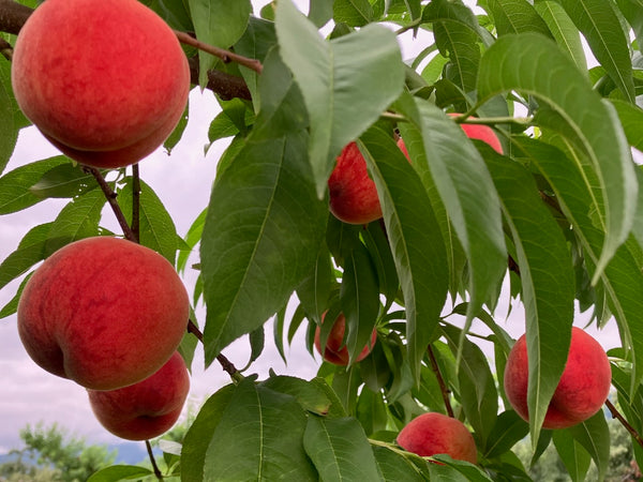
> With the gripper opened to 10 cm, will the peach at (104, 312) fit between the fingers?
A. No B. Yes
B
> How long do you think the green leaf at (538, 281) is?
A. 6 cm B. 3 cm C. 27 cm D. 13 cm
D
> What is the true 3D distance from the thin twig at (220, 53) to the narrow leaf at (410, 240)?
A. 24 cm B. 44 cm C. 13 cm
C
